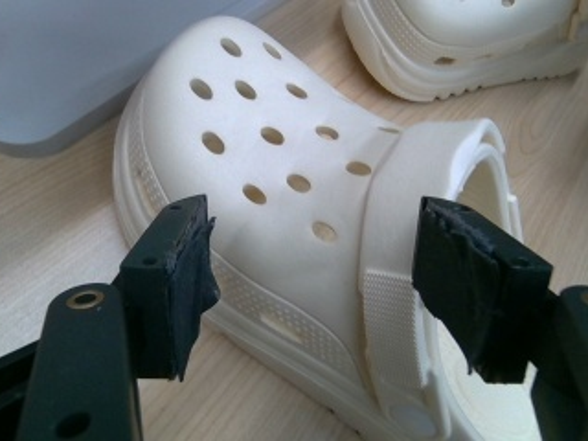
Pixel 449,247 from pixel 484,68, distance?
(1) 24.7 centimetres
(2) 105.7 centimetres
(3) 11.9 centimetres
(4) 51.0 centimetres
(1)
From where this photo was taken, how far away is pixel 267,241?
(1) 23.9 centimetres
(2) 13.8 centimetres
(2)
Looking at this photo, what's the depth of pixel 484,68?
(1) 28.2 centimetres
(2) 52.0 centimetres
(1)
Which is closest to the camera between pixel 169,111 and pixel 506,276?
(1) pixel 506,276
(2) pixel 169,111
(1)
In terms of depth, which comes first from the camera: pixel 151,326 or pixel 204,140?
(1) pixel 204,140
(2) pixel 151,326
(2)
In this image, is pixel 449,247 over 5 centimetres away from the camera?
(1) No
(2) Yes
(2)
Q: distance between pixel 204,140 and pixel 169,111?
1.6 centimetres
